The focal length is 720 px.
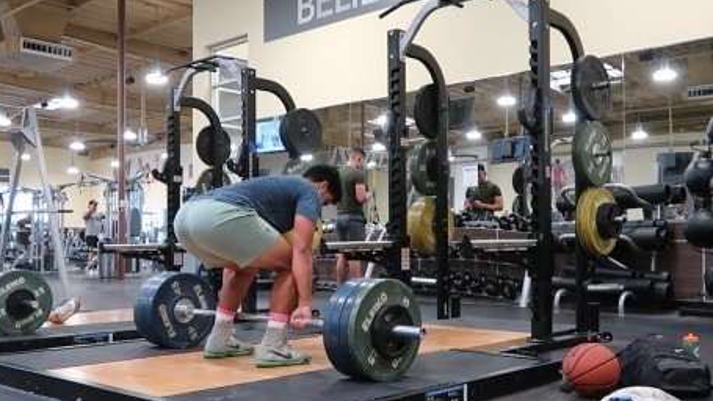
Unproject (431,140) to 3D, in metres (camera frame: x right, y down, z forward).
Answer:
(0.48, -0.39, 4.63)

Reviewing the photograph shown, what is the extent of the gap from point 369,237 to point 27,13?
7.06 meters

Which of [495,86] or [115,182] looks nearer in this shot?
[495,86]

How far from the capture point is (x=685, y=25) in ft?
17.1

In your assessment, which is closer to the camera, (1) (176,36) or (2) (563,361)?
(2) (563,361)

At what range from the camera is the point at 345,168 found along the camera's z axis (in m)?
5.41

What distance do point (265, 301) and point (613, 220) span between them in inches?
161

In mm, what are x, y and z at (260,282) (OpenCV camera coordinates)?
(-1112, 960, 8330)

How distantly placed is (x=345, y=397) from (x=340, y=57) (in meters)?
5.73

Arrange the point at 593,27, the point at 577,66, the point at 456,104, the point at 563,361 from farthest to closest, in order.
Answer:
the point at 456,104 > the point at 593,27 > the point at 577,66 > the point at 563,361

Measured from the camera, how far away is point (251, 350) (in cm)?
328

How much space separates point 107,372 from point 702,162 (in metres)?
4.34

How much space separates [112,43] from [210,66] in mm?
7859

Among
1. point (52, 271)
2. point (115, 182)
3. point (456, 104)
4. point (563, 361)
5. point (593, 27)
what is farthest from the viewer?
point (52, 271)

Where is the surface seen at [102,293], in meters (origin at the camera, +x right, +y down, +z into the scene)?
(-2.78, 1.02, 7.84)

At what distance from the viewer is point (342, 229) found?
5.46 m

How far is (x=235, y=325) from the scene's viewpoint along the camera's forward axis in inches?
179

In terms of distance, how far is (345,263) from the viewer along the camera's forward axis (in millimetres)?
5888

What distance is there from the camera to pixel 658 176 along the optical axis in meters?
6.07

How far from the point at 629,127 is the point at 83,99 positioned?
44.6 ft

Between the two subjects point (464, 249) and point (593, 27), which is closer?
point (464, 249)

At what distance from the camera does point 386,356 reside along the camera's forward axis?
2.60 metres

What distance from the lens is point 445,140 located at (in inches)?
179
